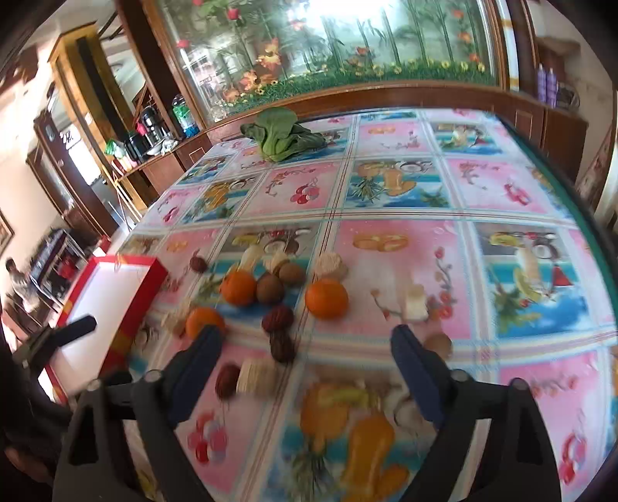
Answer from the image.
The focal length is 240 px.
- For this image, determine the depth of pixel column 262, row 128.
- 0.373 meters
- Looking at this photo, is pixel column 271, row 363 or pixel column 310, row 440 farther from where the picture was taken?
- pixel column 271, row 363
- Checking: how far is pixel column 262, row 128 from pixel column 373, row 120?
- 0.231 meters
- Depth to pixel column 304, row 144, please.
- 0.360 meters
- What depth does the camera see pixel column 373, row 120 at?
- 0.420 meters
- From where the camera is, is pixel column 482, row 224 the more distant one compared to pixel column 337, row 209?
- no
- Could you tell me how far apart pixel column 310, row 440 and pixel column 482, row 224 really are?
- 0.244 meters
